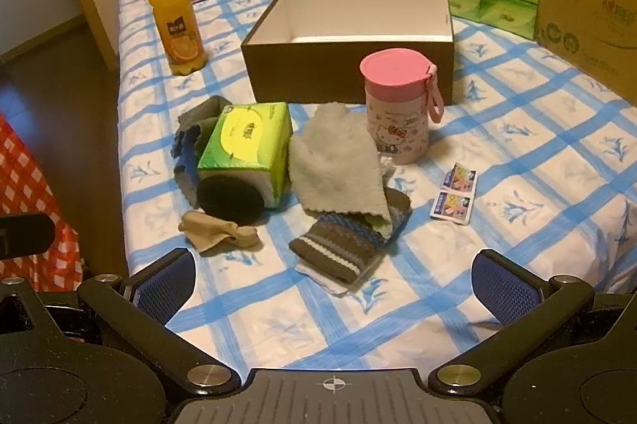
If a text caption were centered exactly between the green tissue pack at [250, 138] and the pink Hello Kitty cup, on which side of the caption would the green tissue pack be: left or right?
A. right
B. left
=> B. left
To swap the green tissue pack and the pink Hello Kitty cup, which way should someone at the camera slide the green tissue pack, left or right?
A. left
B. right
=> B. right
